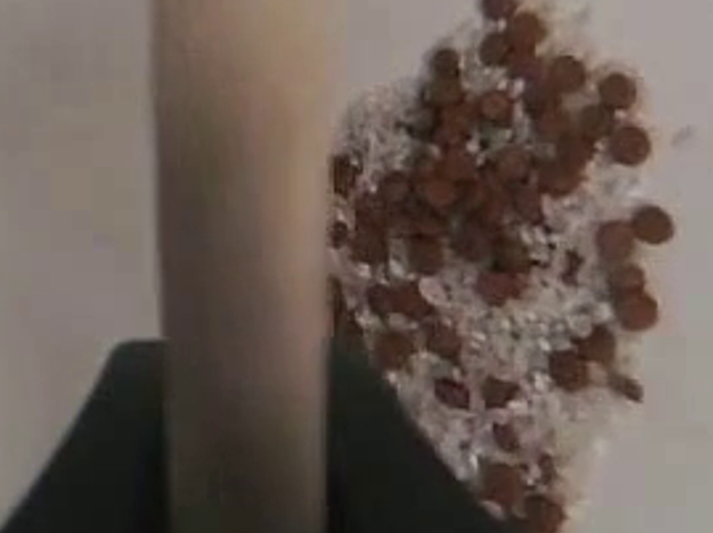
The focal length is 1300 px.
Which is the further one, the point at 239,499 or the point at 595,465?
the point at 595,465

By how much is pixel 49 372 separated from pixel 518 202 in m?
0.155

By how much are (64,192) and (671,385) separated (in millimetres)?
185

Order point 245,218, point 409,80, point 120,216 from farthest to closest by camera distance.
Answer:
point 120,216 → point 409,80 → point 245,218

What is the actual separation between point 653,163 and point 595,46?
29 millimetres

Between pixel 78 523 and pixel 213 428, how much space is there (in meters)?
0.012

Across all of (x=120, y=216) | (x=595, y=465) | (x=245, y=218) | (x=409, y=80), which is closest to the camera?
(x=245, y=218)

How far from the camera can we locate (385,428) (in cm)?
10.3

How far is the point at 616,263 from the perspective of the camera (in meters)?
0.272

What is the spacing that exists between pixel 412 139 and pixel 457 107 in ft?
0.042

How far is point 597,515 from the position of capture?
272 millimetres

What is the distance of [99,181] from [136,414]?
26.9 centimetres

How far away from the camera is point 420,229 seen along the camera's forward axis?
0.959 feet

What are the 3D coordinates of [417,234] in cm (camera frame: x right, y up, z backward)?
(1.3, 0.7, -29.3)

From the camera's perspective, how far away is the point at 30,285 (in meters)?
0.379

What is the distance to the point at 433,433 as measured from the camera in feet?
0.939

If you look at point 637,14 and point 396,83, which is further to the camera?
point 396,83

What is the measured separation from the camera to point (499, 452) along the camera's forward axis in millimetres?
279

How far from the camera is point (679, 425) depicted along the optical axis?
26.4 cm

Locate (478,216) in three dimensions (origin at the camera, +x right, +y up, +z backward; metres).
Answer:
(0.026, 0.011, -0.287)

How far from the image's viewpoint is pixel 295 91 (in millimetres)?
79

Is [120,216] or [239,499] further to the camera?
[120,216]

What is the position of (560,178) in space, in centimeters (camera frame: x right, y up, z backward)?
(4.2, 1.9, -28.0)
